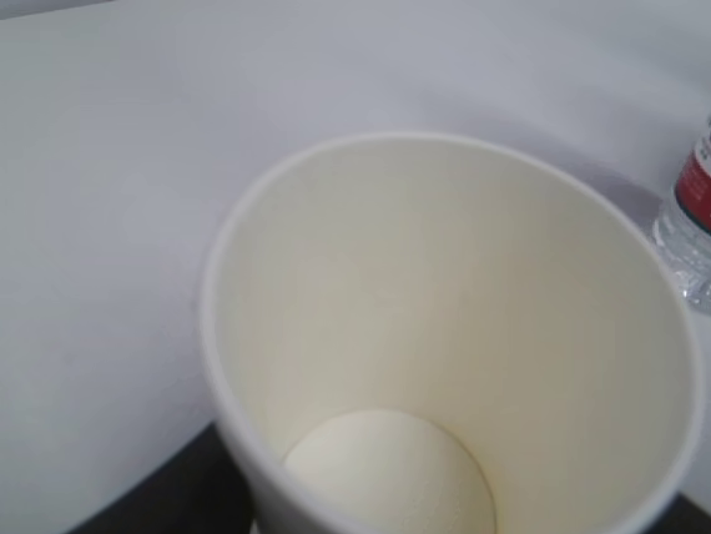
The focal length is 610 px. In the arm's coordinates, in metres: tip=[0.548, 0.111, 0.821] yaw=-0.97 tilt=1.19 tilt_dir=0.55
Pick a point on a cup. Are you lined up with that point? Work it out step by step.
Cup: at (449, 376)
Going straight down, the gripper lands at: (387, 525)
Gap right in the picture ≈ 0.012 m
Gap up in the picture ≈ 0.026 m
Picture right, in the arm's axes = (cos(yaw), sin(yaw)) = (cos(-0.97), sin(-0.97)) = (0.565, -0.825)
Picture up, in the arm's axes = (-sin(yaw), cos(yaw)) = (0.825, 0.565)
Move = gap right × picture right + gap up × picture up = 0.012 × (0.565, -0.825) + 0.026 × (0.825, 0.565) = (0.028, 0.005) m
New position = tip + move = (0.548, 0.111) + (0.028, 0.005) = (0.576, 0.116) m
Length of the move = √(0.028² + 0.005²) = 0.028 m
Lined up (within 0.02 m)? 0.028 ≥ 0.02, so no
